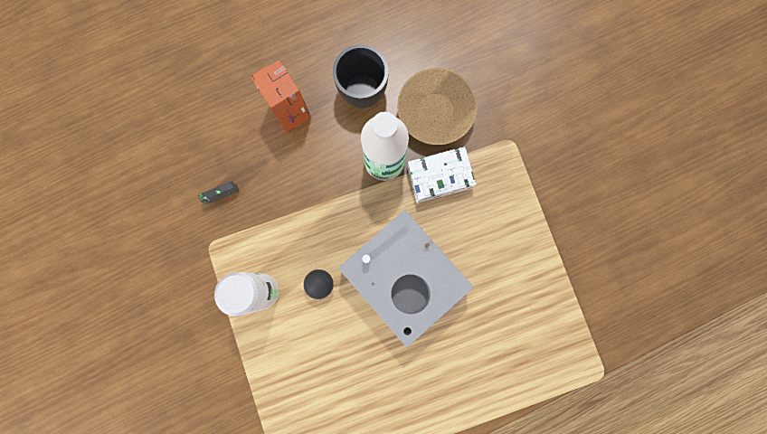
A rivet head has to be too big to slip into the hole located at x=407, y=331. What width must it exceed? 0.011 m
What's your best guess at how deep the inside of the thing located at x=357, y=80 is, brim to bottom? 0.072 m
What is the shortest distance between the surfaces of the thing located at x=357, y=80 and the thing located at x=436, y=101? 0.021 m
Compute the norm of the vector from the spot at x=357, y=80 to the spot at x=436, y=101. 0.126 m
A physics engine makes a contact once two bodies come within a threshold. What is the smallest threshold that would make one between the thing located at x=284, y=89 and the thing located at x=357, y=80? 0.050 m
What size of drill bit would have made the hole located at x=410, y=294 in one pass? 0.053 m
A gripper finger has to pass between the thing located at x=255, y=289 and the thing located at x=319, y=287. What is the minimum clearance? 0.039 m
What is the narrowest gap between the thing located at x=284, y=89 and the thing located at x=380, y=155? 0.101 m
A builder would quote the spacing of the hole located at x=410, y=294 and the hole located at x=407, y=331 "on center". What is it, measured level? 0.049 m
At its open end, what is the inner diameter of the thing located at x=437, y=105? 0.113 m
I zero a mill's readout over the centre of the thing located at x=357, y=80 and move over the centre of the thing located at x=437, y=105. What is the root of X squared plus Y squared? 0.117 m
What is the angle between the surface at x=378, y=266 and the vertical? 90 deg
